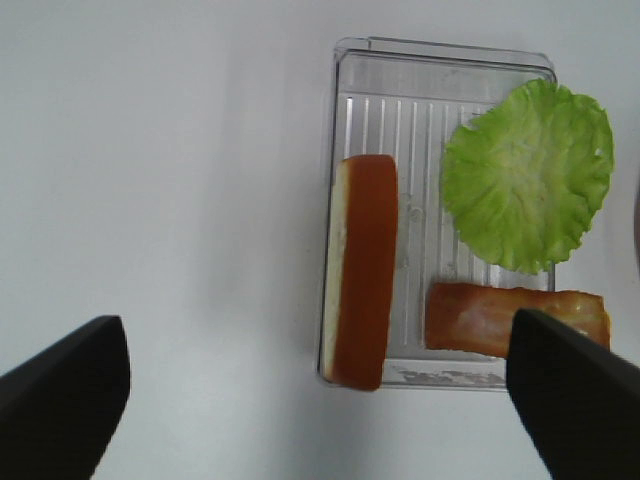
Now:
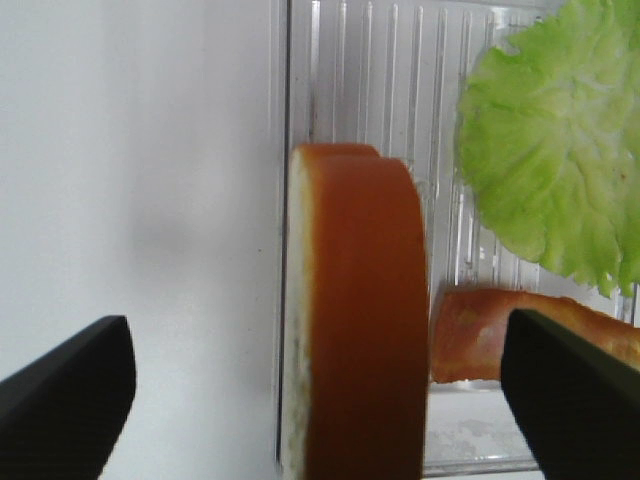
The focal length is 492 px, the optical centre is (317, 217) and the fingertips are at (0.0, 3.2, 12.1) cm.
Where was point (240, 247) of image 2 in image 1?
[294, 249]
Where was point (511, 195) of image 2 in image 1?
[477, 218]
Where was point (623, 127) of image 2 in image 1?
[540, 169]
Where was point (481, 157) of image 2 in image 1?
[456, 193]
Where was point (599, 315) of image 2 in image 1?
[536, 292]
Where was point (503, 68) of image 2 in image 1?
[468, 138]
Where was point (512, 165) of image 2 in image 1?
[476, 198]
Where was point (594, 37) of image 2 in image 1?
[522, 118]
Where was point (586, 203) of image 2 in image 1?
[523, 219]
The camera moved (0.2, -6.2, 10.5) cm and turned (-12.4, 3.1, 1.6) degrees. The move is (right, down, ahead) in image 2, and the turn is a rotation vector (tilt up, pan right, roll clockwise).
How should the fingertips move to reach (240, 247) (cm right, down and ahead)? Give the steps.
Same point in image 1: (294, 249)
Lens distortion: small
Without the rotation = (294, 249) rotated by (12.4, -3.1, -1.6) degrees = (266, 143)
Shift in y = 143 - 247 = -104 px
Pixels from centre = 143 - 217 = -74 px
Depth = (focal length * move down - pixels from centre * move ahead) / shift = (492 * (-6.2) - (-74) * 10.5) / (-104) = (-3050.4 - (-777)) / (-104) = -2273.4 / (-104) = 21.9 cm
Right of the camera = (x - centre x) * depth / focal length = (240 - 317) * 21.9 / 492 = -3.4 cm
Down from the camera = (y - centre y) * depth / focal length = (247 - 217) * 21.9 / 492 = 1.3 cm
From the fingertips = (right, down, depth) - fingertips = (-3.4, 1.3, 21.9) - (0.0, 3.2, 12.1) = (-3.4, -1.9, 9.8) cm
Between the fingers? no
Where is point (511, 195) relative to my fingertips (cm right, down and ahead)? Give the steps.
Same point in image 1: (477, 218)
Lens distortion: small
Without the rotation = (477, 218) rotated by (12.4, -3.1, -1.6) degrees = (450, 107)
Shift in y = 107 - 195 = -88 px
Pixels from centre = 107 - 217 = -110 px
Depth = (focal length * move down - pixels from centre * move ahead) / shift = (492 * (-6.2) - (-110) * 10.5) / (-88) = (-3050.4 - (-1155)) / (-88) = -1895.4 / (-88) = 21.5 cm
Right of the camera = (x - centre x) * depth / focal length = (511 - 317) * 21.5 / 492 = 8.5 cm
Down from the camera = (y - centre y) * depth / focal length = (195 - 217) * 21.5 / 492 = -1.0 cm
From the fingertips = (right, down, depth) - fingertips = (8.5, -1.0, 21.5) - (0.0, 3.2, 12.1) = (8.5, -4.2, 9.4) cm
Between the fingers? no
